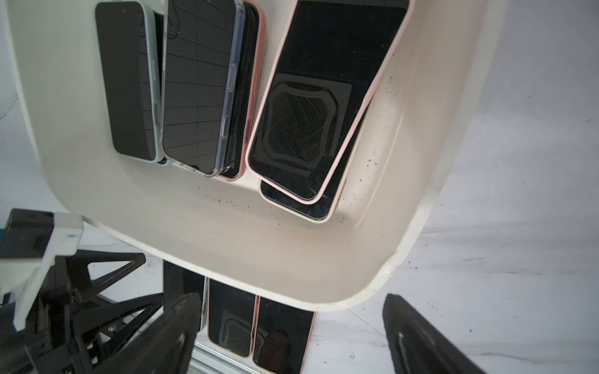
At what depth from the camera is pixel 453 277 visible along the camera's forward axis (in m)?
0.21

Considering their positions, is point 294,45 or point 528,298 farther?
point 528,298

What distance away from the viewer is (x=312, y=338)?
0.905ft

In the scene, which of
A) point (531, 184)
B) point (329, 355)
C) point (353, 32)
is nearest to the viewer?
point (353, 32)

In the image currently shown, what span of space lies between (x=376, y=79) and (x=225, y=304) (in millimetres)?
305

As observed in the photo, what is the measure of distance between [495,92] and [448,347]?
0.628 ft

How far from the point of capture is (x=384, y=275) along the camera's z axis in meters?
0.14

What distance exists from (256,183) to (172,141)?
0.10 m

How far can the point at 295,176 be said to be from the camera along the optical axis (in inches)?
6.99

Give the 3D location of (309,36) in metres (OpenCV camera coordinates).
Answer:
(0.012, -0.099, 0.148)

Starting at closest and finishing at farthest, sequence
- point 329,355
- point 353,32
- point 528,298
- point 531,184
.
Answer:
1. point 353,32
2. point 531,184
3. point 528,298
4. point 329,355

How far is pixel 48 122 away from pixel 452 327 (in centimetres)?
46.8

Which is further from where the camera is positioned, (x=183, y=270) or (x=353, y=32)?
(x=183, y=270)

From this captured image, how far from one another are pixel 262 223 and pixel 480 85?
21.1 cm

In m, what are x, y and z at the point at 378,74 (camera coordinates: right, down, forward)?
(0.058, -0.070, 0.140)

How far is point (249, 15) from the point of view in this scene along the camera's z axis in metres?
0.17

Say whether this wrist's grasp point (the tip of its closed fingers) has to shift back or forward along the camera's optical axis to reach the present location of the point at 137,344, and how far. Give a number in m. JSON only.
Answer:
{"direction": "back", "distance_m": 0.030}

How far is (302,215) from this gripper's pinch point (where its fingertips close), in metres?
0.10

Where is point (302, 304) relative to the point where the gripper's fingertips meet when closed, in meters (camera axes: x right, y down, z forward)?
(0.008, 0.038, 0.073)

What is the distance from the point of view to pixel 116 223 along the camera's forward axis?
215 mm

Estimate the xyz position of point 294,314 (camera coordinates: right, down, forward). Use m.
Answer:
(0.003, 0.149, 0.263)

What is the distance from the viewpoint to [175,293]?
12.45 inches

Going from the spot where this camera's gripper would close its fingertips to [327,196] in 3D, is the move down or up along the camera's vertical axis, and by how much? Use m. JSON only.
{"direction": "up", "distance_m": 0.043}

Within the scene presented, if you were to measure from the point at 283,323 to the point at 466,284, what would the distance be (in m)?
0.21

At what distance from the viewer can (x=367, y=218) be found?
0.651 feet

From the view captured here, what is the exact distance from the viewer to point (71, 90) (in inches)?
8.87

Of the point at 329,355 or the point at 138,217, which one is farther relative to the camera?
the point at 329,355
